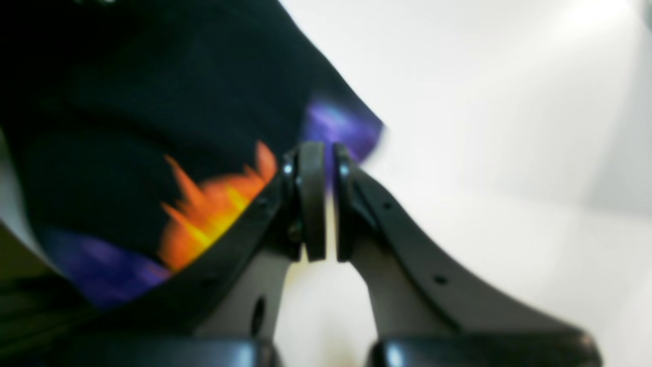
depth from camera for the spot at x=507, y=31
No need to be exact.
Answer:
Roughly 0.28 m.
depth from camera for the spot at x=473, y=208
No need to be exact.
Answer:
Roughly 0.24 m.
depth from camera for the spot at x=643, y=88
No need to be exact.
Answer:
Roughly 0.31 m.
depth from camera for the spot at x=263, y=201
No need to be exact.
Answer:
Roughly 0.09 m.
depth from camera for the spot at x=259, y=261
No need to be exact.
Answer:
Roughly 0.07 m.
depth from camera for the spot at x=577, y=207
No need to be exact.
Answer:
Roughly 0.26 m.
